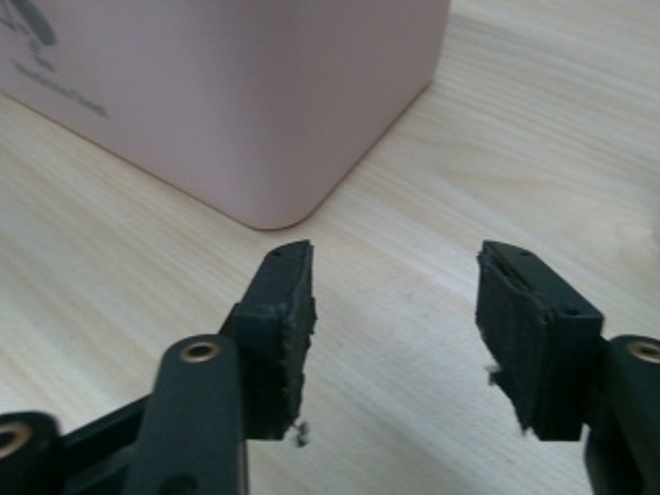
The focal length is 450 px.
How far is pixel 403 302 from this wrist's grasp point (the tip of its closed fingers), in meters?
0.05

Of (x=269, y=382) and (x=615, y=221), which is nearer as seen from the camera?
(x=269, y=382)

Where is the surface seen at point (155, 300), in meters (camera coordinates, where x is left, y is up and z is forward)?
(0.062, -0.019, 0.164)

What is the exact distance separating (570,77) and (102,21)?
229 mm

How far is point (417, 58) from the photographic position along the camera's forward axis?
0.20 meters

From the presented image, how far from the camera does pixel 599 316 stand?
68 mm

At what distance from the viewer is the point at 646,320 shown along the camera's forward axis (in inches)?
6.04

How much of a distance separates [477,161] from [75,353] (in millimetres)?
177

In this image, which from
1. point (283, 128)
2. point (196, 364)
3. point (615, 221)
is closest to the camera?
point (196, 364)

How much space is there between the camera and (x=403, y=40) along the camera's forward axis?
182mm

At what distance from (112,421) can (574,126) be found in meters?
0.23

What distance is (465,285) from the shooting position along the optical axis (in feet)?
0.54

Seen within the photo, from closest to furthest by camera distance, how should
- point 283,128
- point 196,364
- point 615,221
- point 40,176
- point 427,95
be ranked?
point 196,364
point 283,128
point 615,221
point 40,176
point 427,95

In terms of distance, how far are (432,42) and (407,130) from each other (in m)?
0.04

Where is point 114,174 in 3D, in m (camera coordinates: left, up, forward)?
(0.095, 0.032, 0.203)

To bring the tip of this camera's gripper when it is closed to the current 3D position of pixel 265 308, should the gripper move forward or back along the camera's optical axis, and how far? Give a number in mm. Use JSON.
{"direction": "back", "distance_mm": 38}

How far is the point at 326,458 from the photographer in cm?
13.2

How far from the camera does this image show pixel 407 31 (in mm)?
181

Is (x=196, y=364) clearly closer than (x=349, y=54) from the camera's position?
Yes

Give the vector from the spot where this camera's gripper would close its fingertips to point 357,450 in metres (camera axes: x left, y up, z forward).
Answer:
(0.007, -0.054, 0.021)

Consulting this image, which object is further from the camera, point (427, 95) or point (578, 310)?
point (427, 95)

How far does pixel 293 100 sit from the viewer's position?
0.14 m

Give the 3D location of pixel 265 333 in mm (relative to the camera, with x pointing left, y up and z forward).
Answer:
(10, -14, 73)

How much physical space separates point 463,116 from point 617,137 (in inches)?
2.99

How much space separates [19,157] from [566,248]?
0.792 feet

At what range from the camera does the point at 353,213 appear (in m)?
0.19

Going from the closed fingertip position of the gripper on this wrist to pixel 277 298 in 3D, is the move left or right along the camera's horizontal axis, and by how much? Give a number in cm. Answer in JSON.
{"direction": "left", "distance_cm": 2.4}
